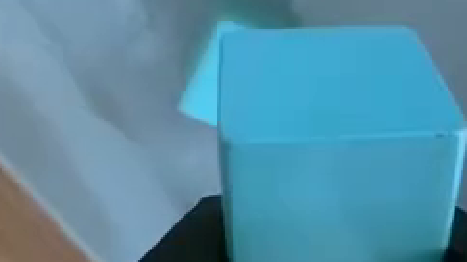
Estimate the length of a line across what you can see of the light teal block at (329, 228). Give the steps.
True size ≈ 2.9 cm
Edge pixels: (227, 232), (450, 224)
Size in the image = sqrt((450 - 227)^2 + (232 - 224)^2) = 223 px
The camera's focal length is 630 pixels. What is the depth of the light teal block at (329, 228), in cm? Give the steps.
Depth = focal length * true size / size in the image = 630 * 2.9 / 223 = 8.2 cm
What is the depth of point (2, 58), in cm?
19.8
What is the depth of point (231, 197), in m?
0.078
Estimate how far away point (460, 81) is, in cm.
21.1
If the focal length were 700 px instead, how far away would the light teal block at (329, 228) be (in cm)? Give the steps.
Depth = focal length * true size / size in the image = 700 * 2.9 / 223 = 9.1 cm
